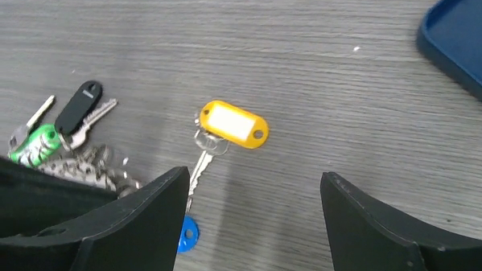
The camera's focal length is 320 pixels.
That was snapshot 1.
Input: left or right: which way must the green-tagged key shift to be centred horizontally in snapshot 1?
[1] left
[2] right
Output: 2
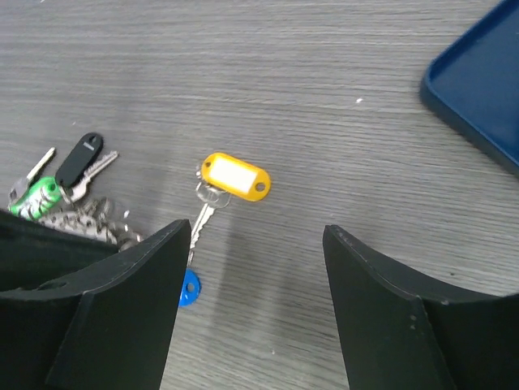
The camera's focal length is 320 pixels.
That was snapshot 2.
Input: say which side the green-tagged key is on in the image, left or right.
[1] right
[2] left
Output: 2
